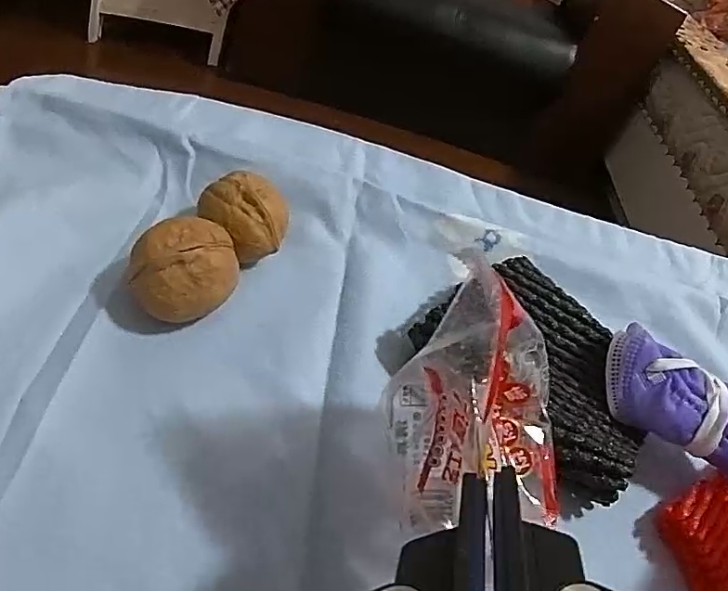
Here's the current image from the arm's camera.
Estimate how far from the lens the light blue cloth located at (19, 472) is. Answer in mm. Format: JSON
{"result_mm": 143}
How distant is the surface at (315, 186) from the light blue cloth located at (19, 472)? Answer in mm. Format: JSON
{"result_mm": 165}
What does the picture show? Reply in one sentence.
It shows a cloth-covered surface with two walnuts on the left, and your gripper at a clear plastic wrapper with red printing, next to a black ribbed item and a bundled purple item.
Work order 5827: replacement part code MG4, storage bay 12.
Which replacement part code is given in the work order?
The replacement part code is MG4.
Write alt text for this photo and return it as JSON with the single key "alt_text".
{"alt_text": "Two walnuts on a light blue cloth, with a clear and red plastic wrapper near a gripper and black, purple and red items to the right."}
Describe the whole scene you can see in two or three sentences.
A light blue cloth covers the surface in front of you, with two walnuts touching each other on the left. Your dark gripper jaws are at a clear plastic wrapper with red printing, which lies against a black ribbed item, and a purple bundle with a white tie and something bright red are at the right edge. Behind the cloth are dark brown furniture and part of a white piece with legs.
